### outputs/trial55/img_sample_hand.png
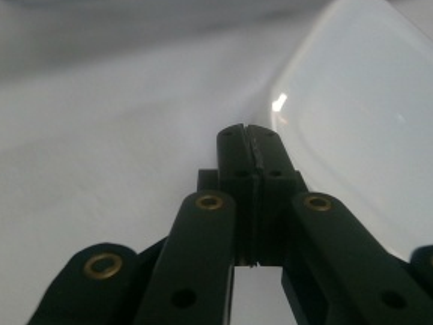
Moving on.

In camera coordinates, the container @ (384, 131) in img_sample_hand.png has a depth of 0.209 metres.
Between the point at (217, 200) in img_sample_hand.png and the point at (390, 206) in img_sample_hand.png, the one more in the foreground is the point at (217, 200) in img_sample_hand.png.
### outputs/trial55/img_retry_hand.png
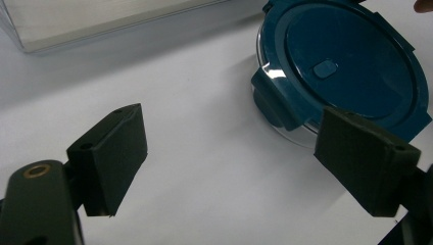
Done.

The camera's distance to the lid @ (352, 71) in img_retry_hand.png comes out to 0.169 metres.
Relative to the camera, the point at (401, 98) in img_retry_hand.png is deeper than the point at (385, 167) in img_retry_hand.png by 0.099 metres.
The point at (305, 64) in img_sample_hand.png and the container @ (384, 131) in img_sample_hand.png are 0.069 metres apart.
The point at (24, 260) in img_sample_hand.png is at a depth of 0.134 metres.
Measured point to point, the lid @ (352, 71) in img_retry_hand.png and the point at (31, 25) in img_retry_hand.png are 0.270 metres apart.
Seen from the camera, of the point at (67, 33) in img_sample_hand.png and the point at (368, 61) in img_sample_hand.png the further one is the point at (368, 61) in img_sample_hand.png.
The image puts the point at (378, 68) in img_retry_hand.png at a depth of 0.177 metres.
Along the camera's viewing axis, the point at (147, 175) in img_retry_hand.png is 0.176 metres out.
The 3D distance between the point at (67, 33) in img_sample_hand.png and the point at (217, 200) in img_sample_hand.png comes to 0.141 metres.
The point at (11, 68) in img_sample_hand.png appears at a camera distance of 0.156 metres.
